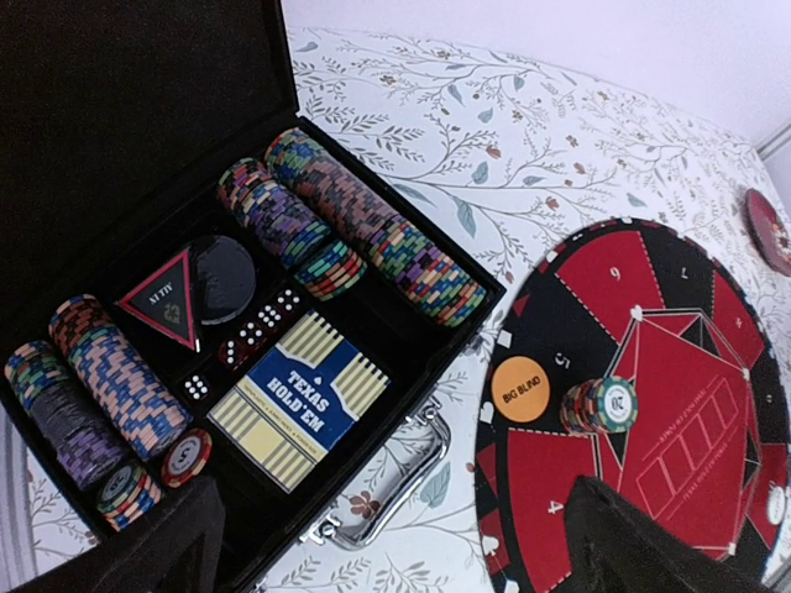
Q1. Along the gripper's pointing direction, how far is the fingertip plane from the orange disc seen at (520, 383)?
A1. 17.4 centimeters

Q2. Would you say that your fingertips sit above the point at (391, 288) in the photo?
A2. no

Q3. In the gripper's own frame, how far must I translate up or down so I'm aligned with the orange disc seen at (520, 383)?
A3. down 10.0 centimeters

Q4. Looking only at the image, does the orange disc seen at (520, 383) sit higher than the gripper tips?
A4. yes

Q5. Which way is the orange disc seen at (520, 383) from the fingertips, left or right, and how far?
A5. right 9.3 centimeters

